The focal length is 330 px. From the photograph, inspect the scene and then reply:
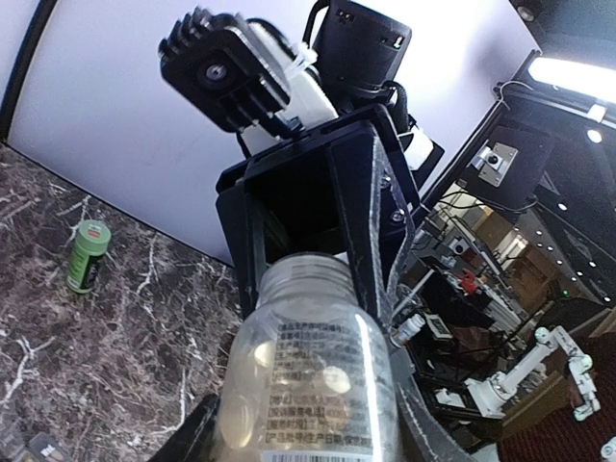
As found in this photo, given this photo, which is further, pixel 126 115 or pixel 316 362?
pixel 126 115

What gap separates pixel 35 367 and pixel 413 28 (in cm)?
88.0

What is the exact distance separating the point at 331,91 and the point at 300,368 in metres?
0.183

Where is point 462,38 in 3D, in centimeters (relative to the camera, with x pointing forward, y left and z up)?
(60.9, -37.6, 44.7)

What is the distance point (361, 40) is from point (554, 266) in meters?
6.039

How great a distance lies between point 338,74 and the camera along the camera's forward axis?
19.7 cm

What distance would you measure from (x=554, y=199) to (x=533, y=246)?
2.998 feet

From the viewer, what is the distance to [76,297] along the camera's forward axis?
411 mm

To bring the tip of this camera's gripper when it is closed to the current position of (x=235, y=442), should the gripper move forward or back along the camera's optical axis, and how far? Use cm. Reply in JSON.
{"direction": "back", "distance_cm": 2.9}

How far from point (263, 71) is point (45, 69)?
74.8cm

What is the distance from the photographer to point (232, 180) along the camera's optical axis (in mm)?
180

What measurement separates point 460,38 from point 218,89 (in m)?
0.747

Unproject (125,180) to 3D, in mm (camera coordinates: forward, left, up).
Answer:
(676, 396, 119)

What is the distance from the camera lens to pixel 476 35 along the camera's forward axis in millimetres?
606

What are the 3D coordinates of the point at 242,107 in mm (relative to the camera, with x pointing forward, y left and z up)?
(123, 23, 49)

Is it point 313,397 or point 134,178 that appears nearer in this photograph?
point 313,397

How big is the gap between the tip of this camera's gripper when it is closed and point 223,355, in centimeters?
46.9

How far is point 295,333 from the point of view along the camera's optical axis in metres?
0.086

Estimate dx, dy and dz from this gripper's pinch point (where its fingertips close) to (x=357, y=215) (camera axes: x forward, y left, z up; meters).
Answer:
(0.029, -0.019, 0.060)

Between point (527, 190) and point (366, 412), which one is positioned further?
point (527, 190)

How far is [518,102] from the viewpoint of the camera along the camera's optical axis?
0.626m

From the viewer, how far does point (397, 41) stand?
180 mm

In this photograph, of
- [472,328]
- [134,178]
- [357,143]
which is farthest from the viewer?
[472,328]

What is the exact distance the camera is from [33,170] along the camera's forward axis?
1.733 ft

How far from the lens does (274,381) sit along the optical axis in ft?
0.242

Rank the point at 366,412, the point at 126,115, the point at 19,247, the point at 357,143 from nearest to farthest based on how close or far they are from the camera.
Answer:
the point at 366,412
the point at 357,143
the point at 19,247
the point at 126,115

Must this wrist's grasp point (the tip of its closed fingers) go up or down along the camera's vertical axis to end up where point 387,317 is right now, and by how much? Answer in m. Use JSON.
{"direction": "up", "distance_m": 0.024}
